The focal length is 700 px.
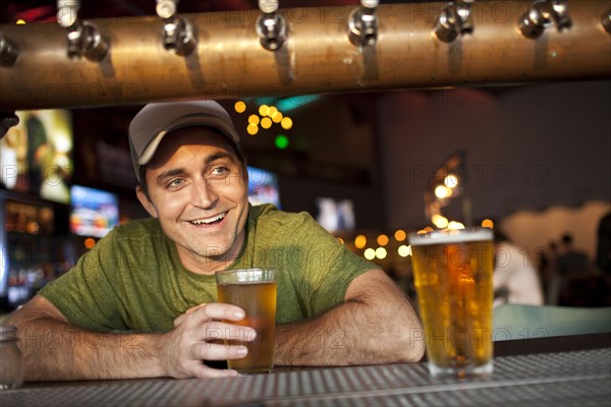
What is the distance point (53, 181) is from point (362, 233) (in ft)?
20.6

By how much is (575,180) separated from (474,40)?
10995 mm

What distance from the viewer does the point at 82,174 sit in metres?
6.20

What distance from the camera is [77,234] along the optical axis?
6.06 meters

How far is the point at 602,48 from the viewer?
0.75 meters

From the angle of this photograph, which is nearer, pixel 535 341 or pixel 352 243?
pixel 535 341

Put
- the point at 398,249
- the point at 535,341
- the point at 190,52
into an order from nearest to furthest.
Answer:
the point at 190,52
the point at 535,341
the point at 398,249

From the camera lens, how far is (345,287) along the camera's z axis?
4.92ft

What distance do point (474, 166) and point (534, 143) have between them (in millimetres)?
1035

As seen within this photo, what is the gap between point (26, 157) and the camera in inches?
212

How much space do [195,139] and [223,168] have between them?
0.10 m

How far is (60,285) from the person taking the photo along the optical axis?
1.69 metres

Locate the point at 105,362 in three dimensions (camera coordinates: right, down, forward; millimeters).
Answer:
(-363, 289, 1272)

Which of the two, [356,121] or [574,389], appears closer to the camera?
[574,389]

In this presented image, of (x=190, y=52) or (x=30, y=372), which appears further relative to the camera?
(x=30, y=372)

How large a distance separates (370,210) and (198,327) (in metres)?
12.1

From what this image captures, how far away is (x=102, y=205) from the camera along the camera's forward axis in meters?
6.46

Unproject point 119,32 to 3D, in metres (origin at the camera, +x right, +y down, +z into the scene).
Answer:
(-0.20, -0.18, 0.75)

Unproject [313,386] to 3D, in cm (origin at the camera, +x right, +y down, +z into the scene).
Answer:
(1, 18, 67)

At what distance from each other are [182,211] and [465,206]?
31.5ft

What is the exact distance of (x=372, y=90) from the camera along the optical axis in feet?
2.64

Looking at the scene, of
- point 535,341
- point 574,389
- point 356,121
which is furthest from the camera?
point 356,121

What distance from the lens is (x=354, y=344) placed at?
1279 millimetres
